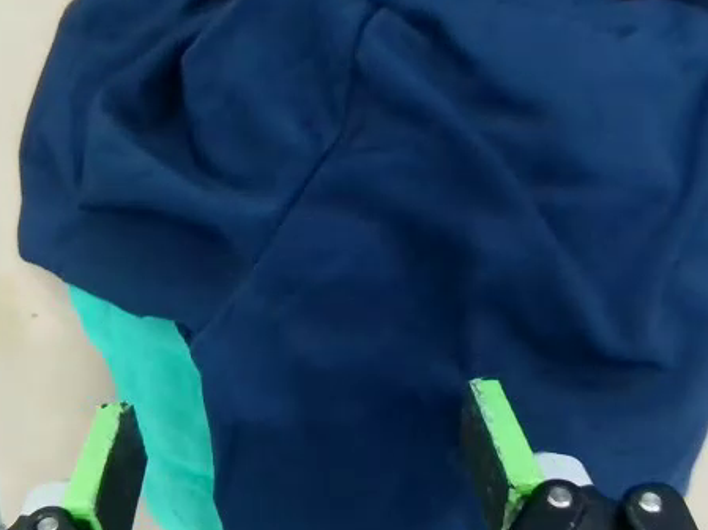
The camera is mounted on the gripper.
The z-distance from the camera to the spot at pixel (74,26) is 25 cm.
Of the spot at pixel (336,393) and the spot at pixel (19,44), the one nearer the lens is the spot at pixel (336,393).
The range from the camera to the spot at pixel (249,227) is 17 cm.
